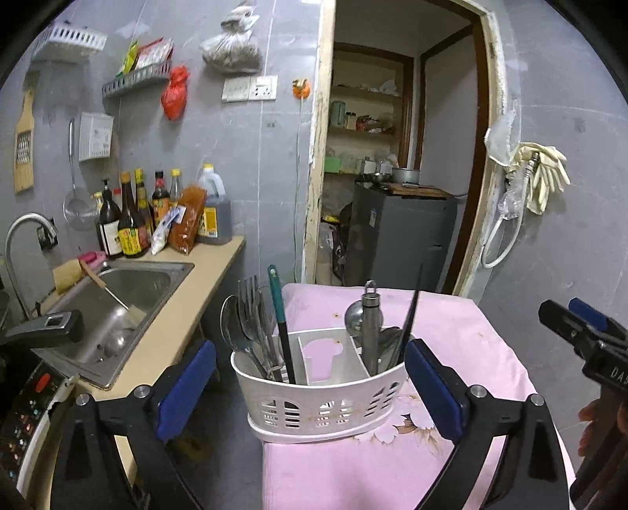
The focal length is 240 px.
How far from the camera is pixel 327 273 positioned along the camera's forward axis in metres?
1.879

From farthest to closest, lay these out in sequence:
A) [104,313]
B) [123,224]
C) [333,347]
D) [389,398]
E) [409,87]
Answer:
[409,87]
[123,224]
[104,313]
[333,347]
[389,398]

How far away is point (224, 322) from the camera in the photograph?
19.8 centimetres

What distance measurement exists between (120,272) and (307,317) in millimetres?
572

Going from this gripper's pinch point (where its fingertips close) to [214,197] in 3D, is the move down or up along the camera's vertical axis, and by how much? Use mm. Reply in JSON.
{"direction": "up", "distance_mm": 261}

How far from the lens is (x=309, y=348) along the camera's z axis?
263 mm

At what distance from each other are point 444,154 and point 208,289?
158.0cm

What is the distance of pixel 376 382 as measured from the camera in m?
0.198

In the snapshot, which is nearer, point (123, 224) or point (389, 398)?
point (389, 398)

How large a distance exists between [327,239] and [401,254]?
24.35 inches

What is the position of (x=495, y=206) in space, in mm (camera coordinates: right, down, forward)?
(757, -273, 750)

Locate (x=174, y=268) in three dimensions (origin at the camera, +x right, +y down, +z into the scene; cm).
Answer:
(-36.2, -1.4, 56.9)

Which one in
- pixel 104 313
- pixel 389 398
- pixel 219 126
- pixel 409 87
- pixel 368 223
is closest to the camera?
pixel 389 398

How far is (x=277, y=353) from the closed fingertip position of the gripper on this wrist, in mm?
101

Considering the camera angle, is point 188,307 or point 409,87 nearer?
point 188,307

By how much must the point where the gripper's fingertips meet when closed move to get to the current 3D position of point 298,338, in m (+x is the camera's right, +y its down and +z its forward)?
(-0.012, 0.034, 0.117)

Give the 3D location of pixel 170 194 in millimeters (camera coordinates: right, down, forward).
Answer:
(-476, -268, 693)

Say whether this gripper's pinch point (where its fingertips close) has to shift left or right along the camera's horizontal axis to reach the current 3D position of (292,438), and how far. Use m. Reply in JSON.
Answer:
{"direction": "left", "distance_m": 0.021}

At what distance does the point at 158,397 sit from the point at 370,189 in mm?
1398

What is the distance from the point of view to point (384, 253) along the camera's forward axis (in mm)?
1243

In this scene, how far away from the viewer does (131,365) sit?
286mm

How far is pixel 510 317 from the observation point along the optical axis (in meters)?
0.727

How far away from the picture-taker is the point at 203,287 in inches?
19.83

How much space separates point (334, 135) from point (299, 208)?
1.442 metres

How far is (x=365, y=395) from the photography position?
0.204m

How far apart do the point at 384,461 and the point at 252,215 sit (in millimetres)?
754

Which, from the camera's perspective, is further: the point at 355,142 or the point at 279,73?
the point at 355,142
